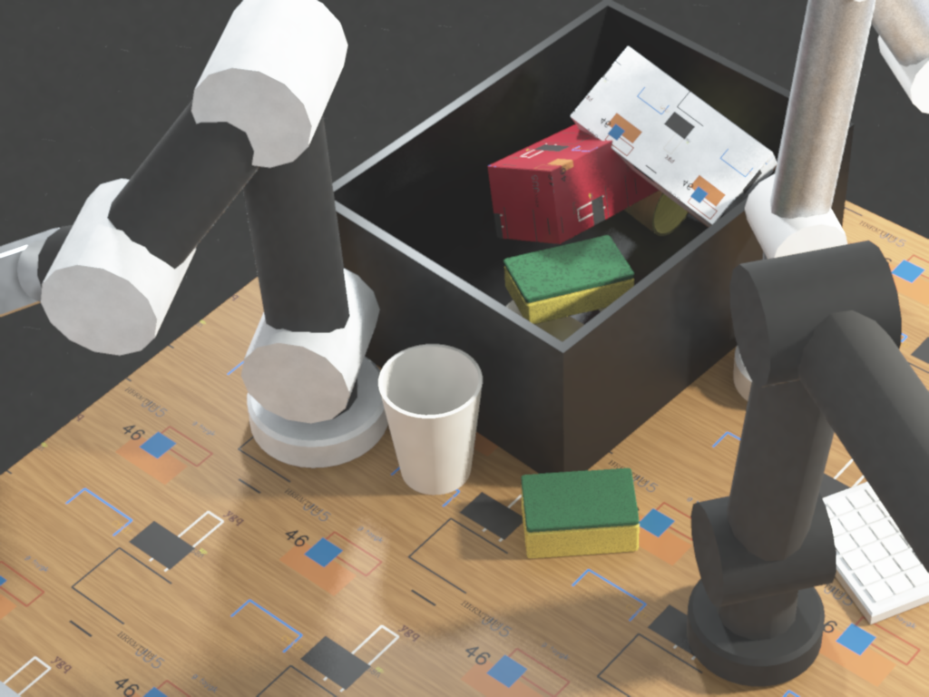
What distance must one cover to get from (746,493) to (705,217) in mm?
404

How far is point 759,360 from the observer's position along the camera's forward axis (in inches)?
58.28

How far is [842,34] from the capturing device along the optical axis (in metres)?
1.73

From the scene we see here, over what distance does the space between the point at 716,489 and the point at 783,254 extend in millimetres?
221

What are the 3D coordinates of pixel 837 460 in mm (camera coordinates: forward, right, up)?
(1958, 331, -99)

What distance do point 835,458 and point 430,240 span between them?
1.477 feet

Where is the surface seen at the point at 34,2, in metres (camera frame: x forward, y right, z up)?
(4.088, -0.796, 0.641)

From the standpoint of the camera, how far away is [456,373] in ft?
6.32

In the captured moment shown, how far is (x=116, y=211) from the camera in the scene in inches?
68.93

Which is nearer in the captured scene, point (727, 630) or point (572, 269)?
point (727, 630)

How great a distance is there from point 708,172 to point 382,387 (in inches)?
14.27

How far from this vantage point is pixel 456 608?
6.080ft

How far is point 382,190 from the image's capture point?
6.678 ft

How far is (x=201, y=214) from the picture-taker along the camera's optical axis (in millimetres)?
1744

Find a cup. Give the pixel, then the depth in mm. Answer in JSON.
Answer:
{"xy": [432, 391], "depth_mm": 1948}

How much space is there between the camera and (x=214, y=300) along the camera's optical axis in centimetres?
349.3

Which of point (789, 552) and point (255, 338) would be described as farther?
point (255, 338)

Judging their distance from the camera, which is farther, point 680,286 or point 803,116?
point 680,286
